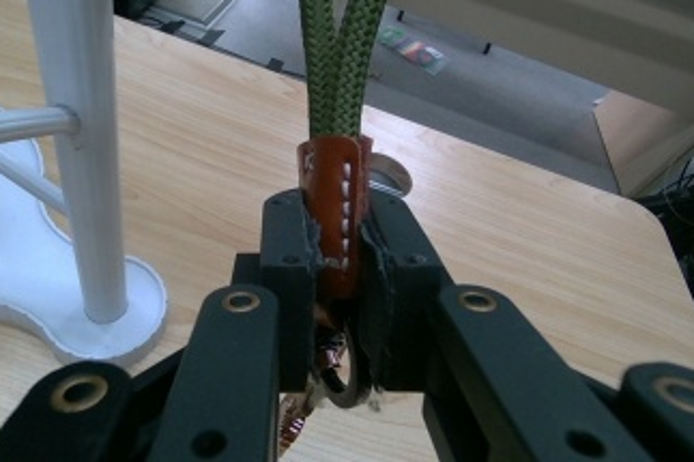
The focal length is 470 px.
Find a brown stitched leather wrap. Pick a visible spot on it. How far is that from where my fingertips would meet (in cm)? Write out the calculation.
Where the fingertips would meet: at (330, 231), depth ≈ 11.2 cm
Brown stitched leather wrap: at (334, 155), depth ≈ 9.0 cm
Ahead = object depth - fingertip depth = 9.0 - 11.2 = -2.2 cm
Right of the fingertips ≈ -0.1 cm
Down from the fingertips ≈ -1.6 cm
Total distance = sqrt(ahead^2 + right^2 + down^2) = sqrt((-2.2)^2 + (-0.1)^2 + (-1.6)^2) = 2.7 cm
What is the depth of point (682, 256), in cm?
118.9
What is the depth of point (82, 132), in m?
0.138
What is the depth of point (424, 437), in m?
0.233
